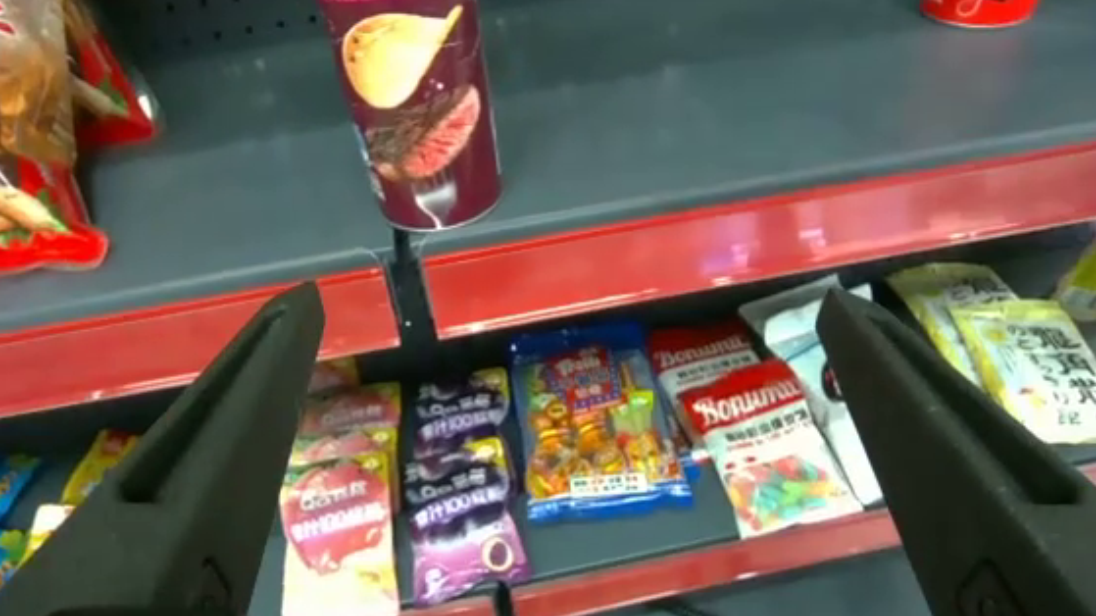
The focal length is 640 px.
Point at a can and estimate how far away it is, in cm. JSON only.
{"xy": [402, 20], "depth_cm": 24.8}
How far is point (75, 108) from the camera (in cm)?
40.3
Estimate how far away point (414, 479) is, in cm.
68.5
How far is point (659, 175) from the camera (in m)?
0.325
